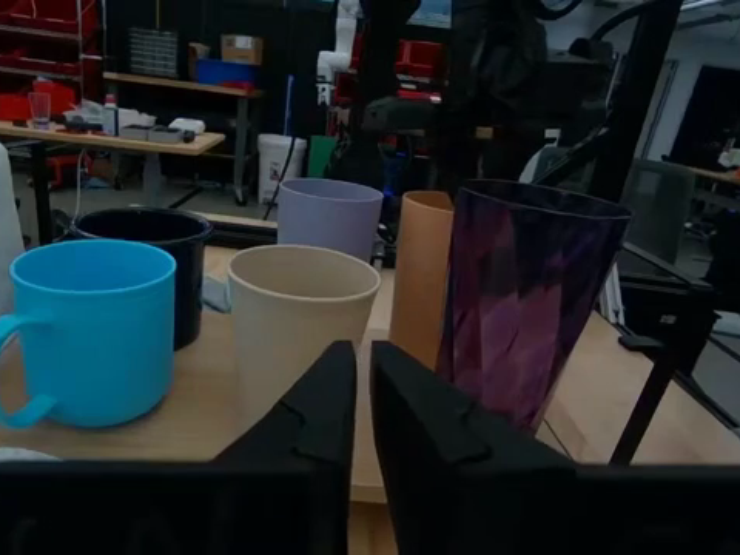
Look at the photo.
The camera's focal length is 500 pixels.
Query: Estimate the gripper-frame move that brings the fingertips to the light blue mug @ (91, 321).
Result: 5.1 inches to the left; 2.0 inches down; 5.3 inches forward.
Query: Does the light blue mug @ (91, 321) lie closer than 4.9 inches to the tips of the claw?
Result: Nope.
